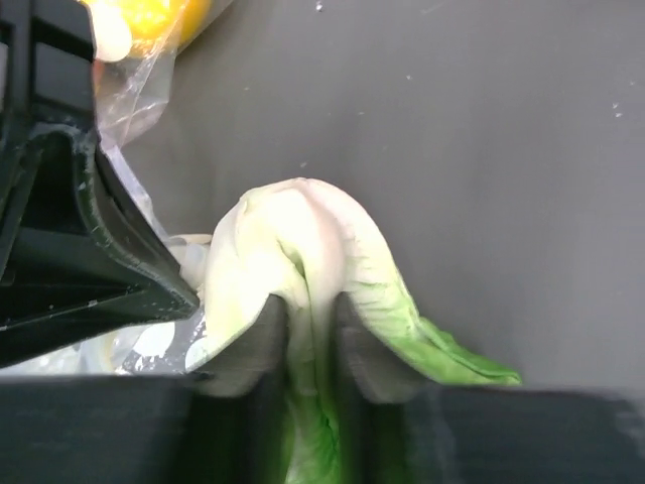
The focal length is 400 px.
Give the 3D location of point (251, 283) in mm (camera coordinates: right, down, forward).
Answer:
(-25, 14, 141)

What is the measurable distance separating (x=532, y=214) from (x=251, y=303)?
0.504ft

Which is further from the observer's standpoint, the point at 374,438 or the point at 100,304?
the point at 100,304

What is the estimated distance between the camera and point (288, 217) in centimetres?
14.1

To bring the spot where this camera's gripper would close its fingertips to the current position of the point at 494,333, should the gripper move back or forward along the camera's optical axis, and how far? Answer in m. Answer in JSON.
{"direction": "forward", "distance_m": 0.050}

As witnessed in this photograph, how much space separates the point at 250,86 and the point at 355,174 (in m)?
0.09

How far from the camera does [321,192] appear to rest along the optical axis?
0.505 feet

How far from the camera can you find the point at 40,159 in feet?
0.25

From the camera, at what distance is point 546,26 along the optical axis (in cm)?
22.0

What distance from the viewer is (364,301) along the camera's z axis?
0.15m

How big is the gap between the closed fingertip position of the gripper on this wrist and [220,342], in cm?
3.9

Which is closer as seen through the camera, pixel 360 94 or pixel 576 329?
pixel 576 329

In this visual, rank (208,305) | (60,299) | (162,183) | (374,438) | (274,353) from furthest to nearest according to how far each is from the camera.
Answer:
(162,183) → (208,305) → (60,299) → (274,353) → (374,438)

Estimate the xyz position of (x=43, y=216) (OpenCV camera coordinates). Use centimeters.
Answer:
(-6.6, -0.7, 9.2)

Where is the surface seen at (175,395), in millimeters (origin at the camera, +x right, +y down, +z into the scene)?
(-12, 13, 33)

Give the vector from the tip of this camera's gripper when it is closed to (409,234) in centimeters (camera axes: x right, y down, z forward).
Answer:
(5.1, -2.6, 6.6)

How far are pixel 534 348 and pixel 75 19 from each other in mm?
218

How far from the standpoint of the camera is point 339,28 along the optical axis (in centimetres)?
24.5

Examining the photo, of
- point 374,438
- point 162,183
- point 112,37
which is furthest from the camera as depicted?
point 162,183

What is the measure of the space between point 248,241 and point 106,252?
48mm

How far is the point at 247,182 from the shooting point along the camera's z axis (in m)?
0.24

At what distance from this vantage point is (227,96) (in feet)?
0.83

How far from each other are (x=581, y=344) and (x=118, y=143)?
28.4 centimetres

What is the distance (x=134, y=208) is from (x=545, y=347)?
0.640 feet

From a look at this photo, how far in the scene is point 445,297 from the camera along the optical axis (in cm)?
20.6

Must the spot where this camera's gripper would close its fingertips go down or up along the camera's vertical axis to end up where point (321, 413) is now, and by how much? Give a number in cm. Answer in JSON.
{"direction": "down", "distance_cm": 3.4}
